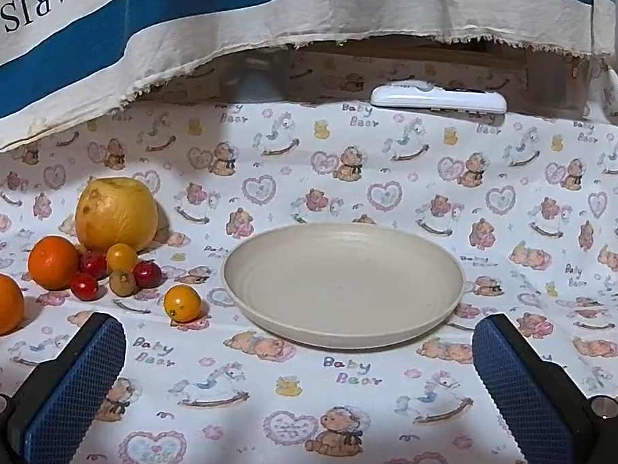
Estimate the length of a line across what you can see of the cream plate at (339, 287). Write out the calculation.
Real size ≈ 18.8 cm
Opposite edges: (225, 286), (463, 286)
Apparent size = 463 - 225 = 238 px
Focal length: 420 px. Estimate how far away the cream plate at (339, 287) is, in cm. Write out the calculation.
Depth = focal length * real size / apparent size = 420 * 18.8 / 238 = 33.2 cm
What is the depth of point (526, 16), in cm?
31.1
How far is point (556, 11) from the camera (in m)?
0.305
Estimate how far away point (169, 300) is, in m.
0.292
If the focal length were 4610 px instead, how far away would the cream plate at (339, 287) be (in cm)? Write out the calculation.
Depth = focal length * real size / apparent size = 4610 * 18.8 / 238 = 364.2 cm
